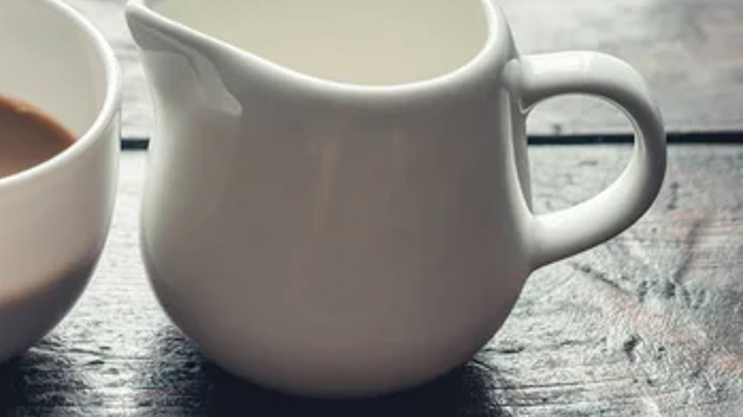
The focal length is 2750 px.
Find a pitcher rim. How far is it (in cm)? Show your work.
Position in the image: (314, 81)
Edges: (130, 1), (509, 35)
Size in pixels = sqrt((509 - 130)**2 + (35 - 1)**2) = 381 px
Physical size ~ 7.9 cm
Distance from the camera = focal length * physical size / size in pixels = 2750 * 7.9 / 381 = 57.0 cm
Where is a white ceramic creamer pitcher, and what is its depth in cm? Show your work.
Position in the image: (356, 167)
Edges: (152, 149), (658, 188)
Size in pixels = sqrt((658 - 152)**2 + (188 - 149)**2) = 508 px
Physical size ~ 10.7 cm
Distance from the camera = focal length * physical size / size in pixels = 2750 * 10.7 / 508 = 57.9 cm
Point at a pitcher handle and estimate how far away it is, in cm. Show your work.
Position in the image: (633, 177)
Edges: (586, 54), (599, 243)
Size in pixels = sqrt((599 - 586)**2 + (243 - 54)**2) = 189 px
Physical size ~ 4.1 cm
Distance from the camera = focal length * physical size / size in pixels = 2750 * 4.1 / 189 = 59.7 cm
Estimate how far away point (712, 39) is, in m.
0.742
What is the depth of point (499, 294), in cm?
58.6
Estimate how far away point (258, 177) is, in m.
0.566
